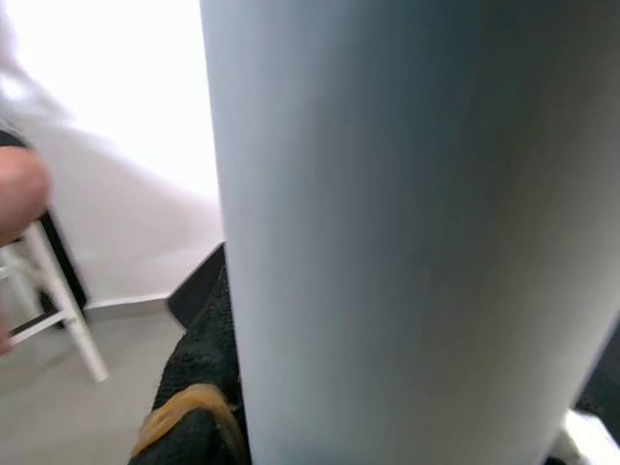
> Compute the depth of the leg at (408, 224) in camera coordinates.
Roughly 43 millimeters from the viewpoint.
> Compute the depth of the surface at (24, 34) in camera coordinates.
Roughly 785 millimeters from the viewpoint.
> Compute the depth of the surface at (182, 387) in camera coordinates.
Roughly 65 millimeters from the viewpoint.
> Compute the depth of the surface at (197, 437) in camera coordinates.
Roughly 61 millimeters from the viewpoint.
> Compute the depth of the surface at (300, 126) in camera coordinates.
Roughly 42 millimeters from the viewpoint.
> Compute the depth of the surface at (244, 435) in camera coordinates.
Roughly 66 millimeters from the viewpoint.
